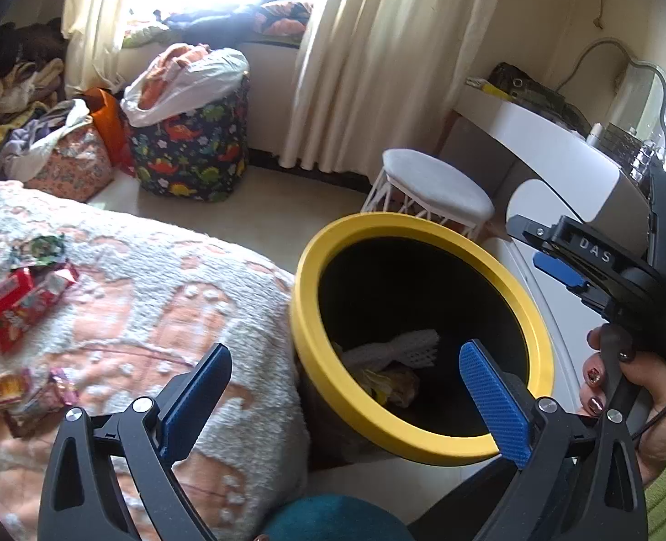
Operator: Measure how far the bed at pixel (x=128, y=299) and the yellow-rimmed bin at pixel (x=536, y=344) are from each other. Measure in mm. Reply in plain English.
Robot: From the bed at pixel (x=128, y=299) to the yellow-rimmed bin at pixel (x=536, y=344) it is 376 mm.
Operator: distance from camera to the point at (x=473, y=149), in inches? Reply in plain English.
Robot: From the lens, the point at (x=473, y=149) is about 43.7 in away.
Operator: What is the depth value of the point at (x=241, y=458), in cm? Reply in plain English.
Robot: The point at (x=241, y=458) lies at roughly 14.4 cm from the camera.
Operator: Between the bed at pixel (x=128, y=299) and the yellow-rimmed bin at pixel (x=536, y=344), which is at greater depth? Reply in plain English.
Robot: Between the bed at pixel (x=128, y=299) and the yellow-rimmed bin at pixel (x=536, y=344), the greater distance from the camera belongs to the yellow-rimmed bin.
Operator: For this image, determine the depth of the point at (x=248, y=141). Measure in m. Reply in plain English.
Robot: From the lens, the point at (x=248, y=141) is about 1.210 m away.
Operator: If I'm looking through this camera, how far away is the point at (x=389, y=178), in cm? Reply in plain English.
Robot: The camera is separated from the point at (x=389, y=178) by 66.9 cm.
